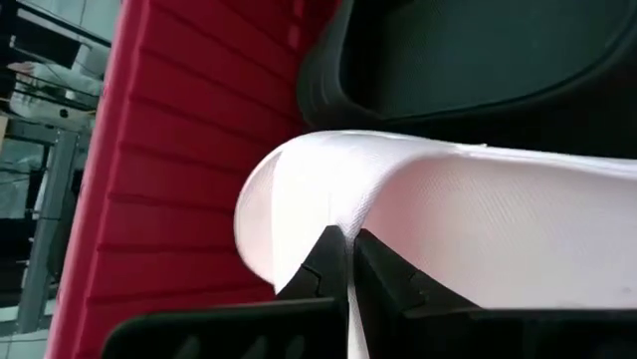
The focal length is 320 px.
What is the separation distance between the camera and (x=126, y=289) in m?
0.210

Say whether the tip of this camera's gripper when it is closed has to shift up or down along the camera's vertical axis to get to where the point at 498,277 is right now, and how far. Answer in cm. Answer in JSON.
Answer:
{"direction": "down", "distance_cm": 2.6}

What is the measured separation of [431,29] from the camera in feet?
0.623

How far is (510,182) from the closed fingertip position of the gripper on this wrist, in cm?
7.6

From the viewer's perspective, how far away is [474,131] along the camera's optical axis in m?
0.168

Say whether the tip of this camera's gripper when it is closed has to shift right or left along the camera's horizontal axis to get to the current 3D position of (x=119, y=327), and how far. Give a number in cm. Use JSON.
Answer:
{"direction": "left", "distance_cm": 3.3}

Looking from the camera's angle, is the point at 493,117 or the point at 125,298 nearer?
the point at 493,117

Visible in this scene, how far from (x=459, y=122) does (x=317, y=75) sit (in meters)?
0.105

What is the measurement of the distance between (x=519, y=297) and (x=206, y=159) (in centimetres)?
21.9

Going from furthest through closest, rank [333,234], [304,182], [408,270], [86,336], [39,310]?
[39,310] → [86,336] → [304,182] → [333,234] → [408,270]

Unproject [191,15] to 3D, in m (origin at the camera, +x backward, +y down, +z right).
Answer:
(-0.233, -0.122, -0.094)

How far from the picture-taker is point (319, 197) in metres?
0.129

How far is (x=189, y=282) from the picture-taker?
245mm

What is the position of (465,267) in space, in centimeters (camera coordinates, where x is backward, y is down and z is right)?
(-15.2, 4.0, 6.8)

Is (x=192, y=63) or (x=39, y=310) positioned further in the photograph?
(x=39, y=310)

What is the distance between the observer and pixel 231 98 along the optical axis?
0.864 feet

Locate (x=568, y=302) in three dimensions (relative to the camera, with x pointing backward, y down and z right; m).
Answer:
(-0.151, 0.057, 0.117)

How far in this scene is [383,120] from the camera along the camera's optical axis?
0.196 metres

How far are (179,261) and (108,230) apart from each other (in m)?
0.055

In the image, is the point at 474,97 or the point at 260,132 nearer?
the point at 474,97

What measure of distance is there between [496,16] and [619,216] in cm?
10.9

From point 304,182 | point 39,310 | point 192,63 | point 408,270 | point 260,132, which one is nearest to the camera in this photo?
point 408,270

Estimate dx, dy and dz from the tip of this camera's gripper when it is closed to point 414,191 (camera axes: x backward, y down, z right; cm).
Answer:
(-3.2, -1.5, 3.1)

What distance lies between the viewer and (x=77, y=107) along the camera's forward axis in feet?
7.769

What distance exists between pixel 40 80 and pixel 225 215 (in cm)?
301.8

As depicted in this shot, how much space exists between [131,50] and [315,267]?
0.208 meters

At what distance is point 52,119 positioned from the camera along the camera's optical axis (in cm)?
230.3
